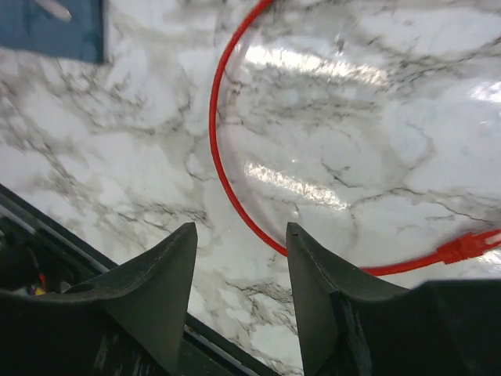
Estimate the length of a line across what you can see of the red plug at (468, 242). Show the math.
Actual size ≈ 1.3 cm
Opposite edges: (466, 234), (472, 257)
Apparent size = √((472 − 466)² + (257 − 234)²) = 24 px
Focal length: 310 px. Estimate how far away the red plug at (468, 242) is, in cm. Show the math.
Distance = focal length × actual size / apparent size = 310 × 1.3 / 24 = 16.8 cm
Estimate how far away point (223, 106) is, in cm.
24.9
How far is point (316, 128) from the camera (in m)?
0.22
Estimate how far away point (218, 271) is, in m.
0.29
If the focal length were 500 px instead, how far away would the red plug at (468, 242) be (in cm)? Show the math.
Distance = focal length × actual size / apparent size = 500 × 1.3 / 24 = 27.1 cm
